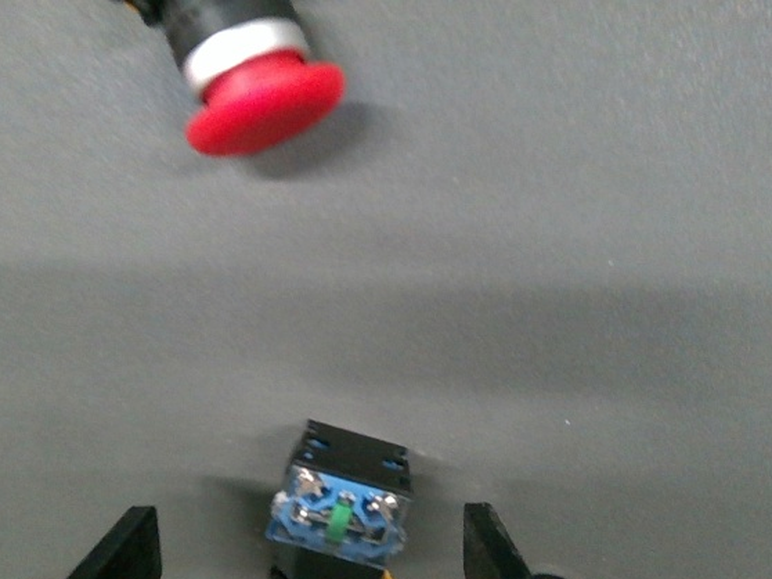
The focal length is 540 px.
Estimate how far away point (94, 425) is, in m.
0.17
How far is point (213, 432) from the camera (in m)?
0.17
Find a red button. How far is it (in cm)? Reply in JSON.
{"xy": [274, 96], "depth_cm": 11.4}
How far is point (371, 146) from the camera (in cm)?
14.4
